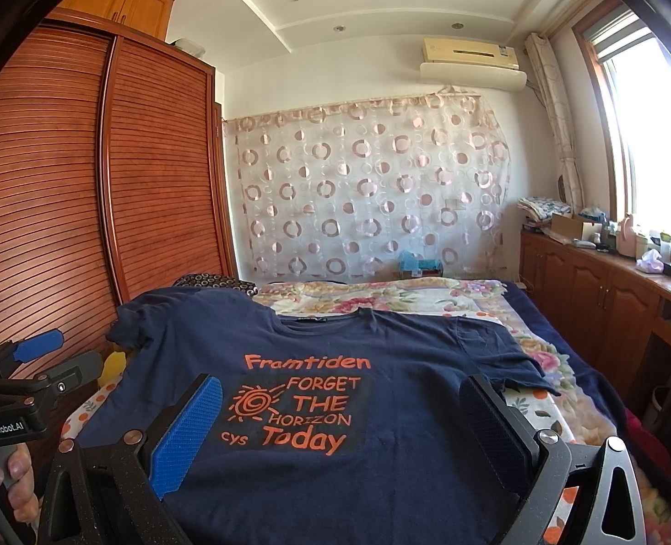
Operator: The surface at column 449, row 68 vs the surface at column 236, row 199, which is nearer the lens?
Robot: The surface at column 449, row 68 is closer.
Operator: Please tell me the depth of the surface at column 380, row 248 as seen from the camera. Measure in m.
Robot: Approximately 2.18m.
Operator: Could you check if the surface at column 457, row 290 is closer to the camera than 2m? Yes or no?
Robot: Yes.
